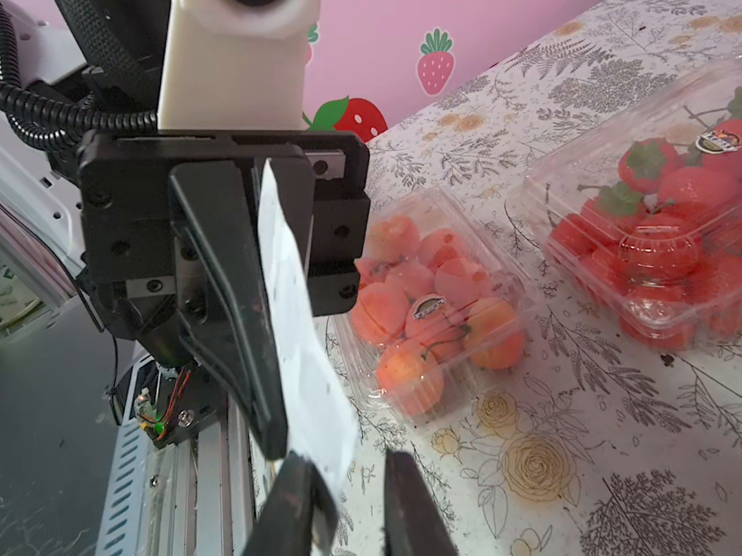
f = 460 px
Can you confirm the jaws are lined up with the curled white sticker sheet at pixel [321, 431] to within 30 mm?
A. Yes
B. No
A.
